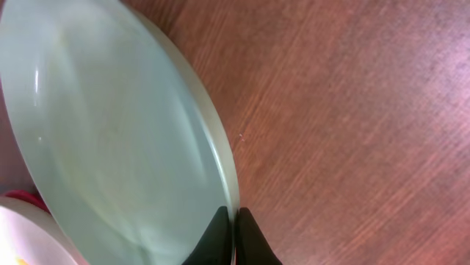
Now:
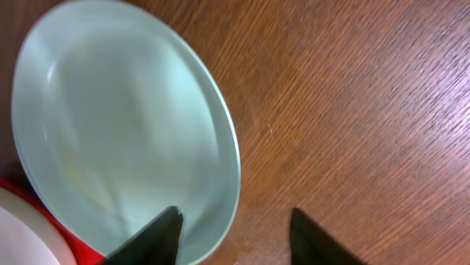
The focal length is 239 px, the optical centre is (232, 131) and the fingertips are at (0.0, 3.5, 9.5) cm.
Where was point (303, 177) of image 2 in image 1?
[277, 180]
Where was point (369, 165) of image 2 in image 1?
[334, 166]
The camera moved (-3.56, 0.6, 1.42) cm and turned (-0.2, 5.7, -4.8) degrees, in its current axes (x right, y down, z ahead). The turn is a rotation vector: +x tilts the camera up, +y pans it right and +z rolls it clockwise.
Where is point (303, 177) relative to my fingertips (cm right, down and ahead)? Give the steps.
Match in image 1: (277, 180)
Lens distortion: small
Without the rotation = (277, 180) rotated by (0.2, -5.7, 4.8) degrees = (249, 181)
Disparity in x = 249 - 303 = -54 px
Pixels from centre = 249 - 232 = 17 px
Depth = (focal length · move right - pixels from centre · move ahead) / disparity = (239 · (-3.56) - 17 · 1.42) / (-54) = (-850.84 - 24.14) / (-54) = -874.98 / (-54) = 16.2 cm
Right of the camera = (x - centre x) · depth / focal length = (303 - 232) · 16.2 / 239 = 4.8 cm
Down from the camera = (y - centre y) · depth / focal length = (177 - 131) · 16.2 / 239 = 3.1 cm
Offset = (right, down, depth) - fingertips = (4.8, 3.1, 16.2) - (0.0, 3.5, 9.5) = (4.8, -0.4, 6.7) cm
Would closing now pinch that exact spot? no
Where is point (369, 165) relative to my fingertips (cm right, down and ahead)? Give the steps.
Match in image 1: (334, 166)
Lens distortion: small
Without the rotation = (334, 166) rotated by (0.2, -5.7, 4.8) degrees = (304, 171)
Disparity in x = 304 - 369 = -65 px
Pixels from centre = 304 - 232 = 72 px
Depth = (focal length · move right - pixels from centre · move ahead) / disparity = (239 · (-3.56) - 72 · 1.42) / (-65) = (-850.84 - 102.24) / (-65) = -953.08 / (-65) = 14.7 cm
Right of the camera = (x - centre x) · depth / focal length = (369 - 232) · 14.7 / 239 = 8.4 cm
Down from the camera = (y - centre y) · depth / focal length = (165 - 131) · 14.7 / 239 = 2.1 cm
Offset = (right, down, depth) - fingertips = (8.4, 2.1, 14.7) - (0.0, 3.5, 9.5) = (8.4, -1.4, 5.2) cm
Would closing now pinch that exact spot? no
